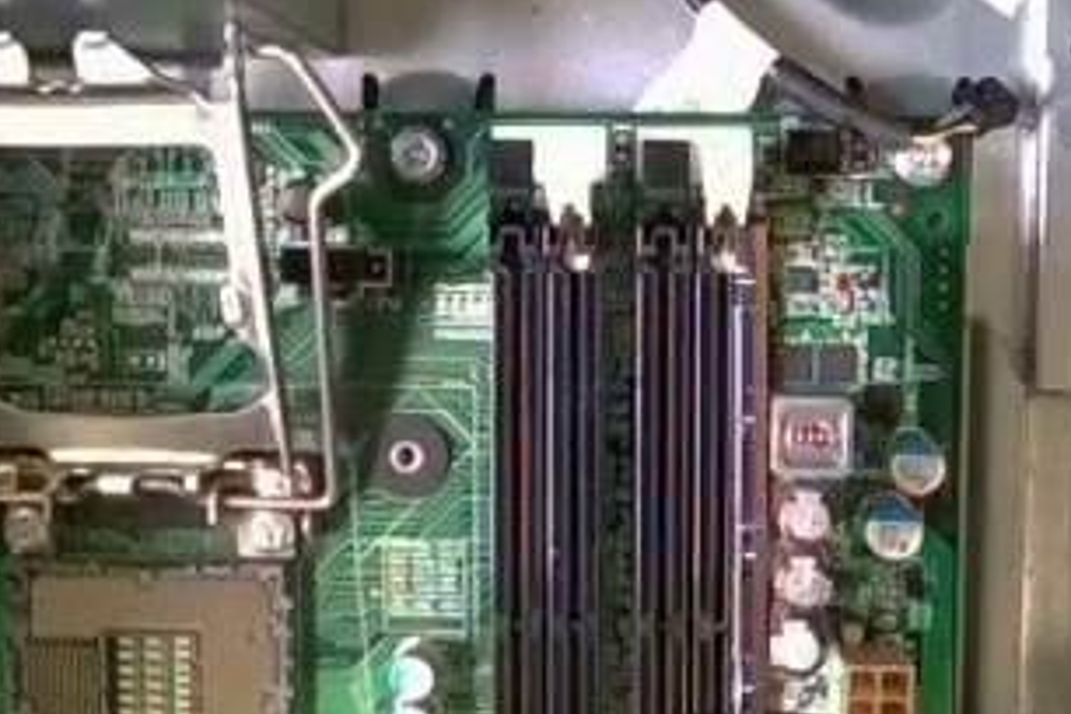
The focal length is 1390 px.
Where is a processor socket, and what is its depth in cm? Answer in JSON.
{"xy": [159, 698], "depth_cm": 20.3}
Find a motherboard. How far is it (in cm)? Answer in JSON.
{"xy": [400, 435], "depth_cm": 20.1}
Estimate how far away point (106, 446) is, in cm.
19.6
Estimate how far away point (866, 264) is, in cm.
19.9
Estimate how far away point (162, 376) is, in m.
0.201
